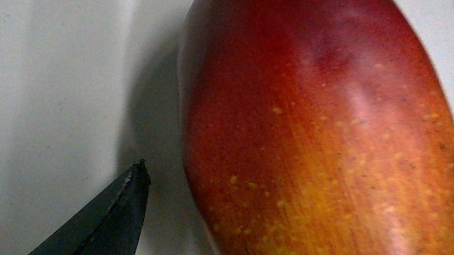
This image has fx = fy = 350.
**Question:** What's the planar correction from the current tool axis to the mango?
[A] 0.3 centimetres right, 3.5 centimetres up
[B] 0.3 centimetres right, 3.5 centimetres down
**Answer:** A

